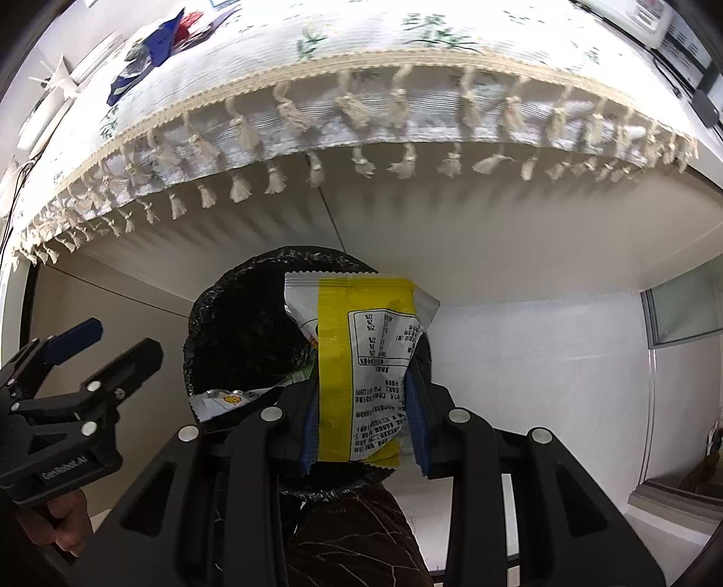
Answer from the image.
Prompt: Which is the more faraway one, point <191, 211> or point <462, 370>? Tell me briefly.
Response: As for point <191, 211> and point <462, 370>, the farther away is point <462, 370>.

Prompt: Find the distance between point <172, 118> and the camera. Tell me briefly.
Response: Point <172, 118> has a depth from the camera of 10.4cm.

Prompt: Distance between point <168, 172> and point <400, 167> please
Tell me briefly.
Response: A straight line from point <168, 172> to point <400, 167> would be 16.4cm long.

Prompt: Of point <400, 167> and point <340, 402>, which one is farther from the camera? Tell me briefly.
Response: Measured from the camera, the farther of point <340, 402> and point <400, 167> is point <400, 167>.

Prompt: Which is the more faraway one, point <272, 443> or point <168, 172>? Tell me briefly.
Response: Of the pair point <272, 443> and point <168, 172>, the one farther out is point <168, 172>.

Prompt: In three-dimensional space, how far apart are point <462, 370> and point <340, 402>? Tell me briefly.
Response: Between point <462, 370> and point <340, 402>, the distance is 84.1cm.

